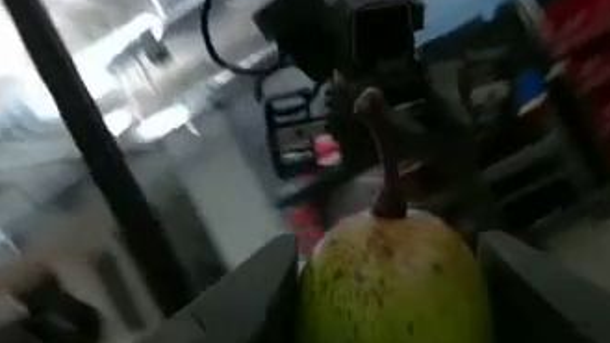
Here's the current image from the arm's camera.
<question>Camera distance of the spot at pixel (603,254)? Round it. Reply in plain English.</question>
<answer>The spot at pixel (603,254) lies at roughly 3.5 meters from the camera.</answer>
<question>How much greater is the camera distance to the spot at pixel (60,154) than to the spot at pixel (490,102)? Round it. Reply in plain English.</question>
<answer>The distance from the camera to the spot at pixel (60,154) exceeds that to the spot at pixel (490,102) by 3.8 meters.</answer>
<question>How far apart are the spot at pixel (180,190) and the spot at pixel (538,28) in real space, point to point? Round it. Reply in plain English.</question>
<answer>The actual distance between the spot at pixel (180,190) and the spot at pixel (538,28) is close to 3.1 meters.</answer>
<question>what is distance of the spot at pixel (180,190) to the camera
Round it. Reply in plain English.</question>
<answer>The depth of the spot at pixel (180,190) is 5.2 meters.</answer>
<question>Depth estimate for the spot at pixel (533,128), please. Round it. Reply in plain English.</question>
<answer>The distance between the camera and the spot at pixel (533,128) comes out to 4.1 meters.</answer>
